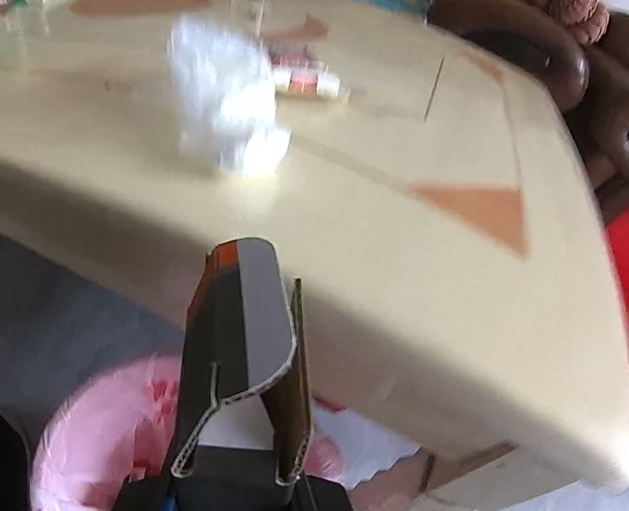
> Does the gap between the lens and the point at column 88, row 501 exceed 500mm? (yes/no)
no
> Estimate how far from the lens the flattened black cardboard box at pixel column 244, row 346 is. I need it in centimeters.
It's roughly 7.5cm from the lens.
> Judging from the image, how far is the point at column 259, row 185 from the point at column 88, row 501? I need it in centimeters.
About 35.7cm.
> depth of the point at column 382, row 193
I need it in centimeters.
About 27.3cm from the camera.
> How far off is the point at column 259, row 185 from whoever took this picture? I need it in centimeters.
Roughly 24.6cm.
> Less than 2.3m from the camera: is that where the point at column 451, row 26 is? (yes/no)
yes
